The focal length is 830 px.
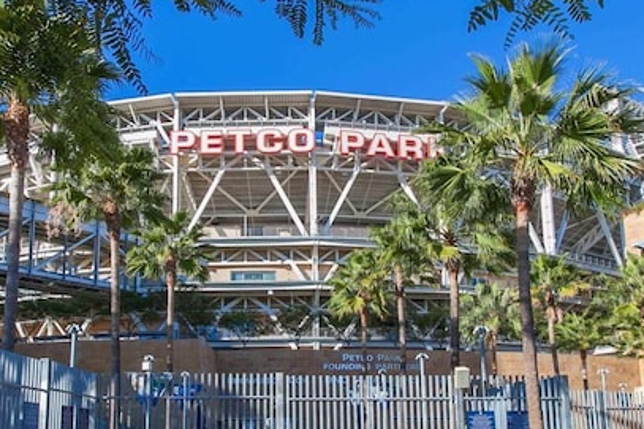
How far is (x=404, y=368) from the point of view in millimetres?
33100

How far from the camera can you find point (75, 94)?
3181mm

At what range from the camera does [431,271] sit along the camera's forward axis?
39276 mm

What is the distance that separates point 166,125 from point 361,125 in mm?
15713

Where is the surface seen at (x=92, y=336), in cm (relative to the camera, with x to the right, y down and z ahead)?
(-1371, 728, 4905)

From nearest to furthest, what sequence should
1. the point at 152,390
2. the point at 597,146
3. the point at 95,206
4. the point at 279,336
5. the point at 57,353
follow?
the point at 597,146, the point at 152,390, the point at 95,206, the point at 57,353, the point at 279,336

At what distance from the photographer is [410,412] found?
19.3m

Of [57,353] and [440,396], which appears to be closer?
[440,396]

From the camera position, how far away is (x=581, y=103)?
17400mm

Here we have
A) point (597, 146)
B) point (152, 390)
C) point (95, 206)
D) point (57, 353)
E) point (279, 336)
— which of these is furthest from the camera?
point (279, 336)

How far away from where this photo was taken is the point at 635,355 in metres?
52.9

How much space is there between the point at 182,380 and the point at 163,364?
1895 cm

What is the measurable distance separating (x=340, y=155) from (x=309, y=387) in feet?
150

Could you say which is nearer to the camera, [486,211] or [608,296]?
[486,211]

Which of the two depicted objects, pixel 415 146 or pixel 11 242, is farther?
pixel 415 146

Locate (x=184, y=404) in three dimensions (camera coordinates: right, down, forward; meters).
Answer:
(-3.28, 4.53, 19.59)

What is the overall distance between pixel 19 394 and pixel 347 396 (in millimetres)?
8064

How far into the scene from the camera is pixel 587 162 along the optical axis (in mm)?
16866

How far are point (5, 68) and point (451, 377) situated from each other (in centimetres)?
1746

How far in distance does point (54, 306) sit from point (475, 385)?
1354 inches

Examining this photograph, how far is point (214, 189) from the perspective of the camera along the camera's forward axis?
208 ft

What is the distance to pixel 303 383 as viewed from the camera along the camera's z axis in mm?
19550

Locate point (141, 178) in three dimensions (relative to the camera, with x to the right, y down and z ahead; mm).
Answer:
(-5997, -1207, 27459)
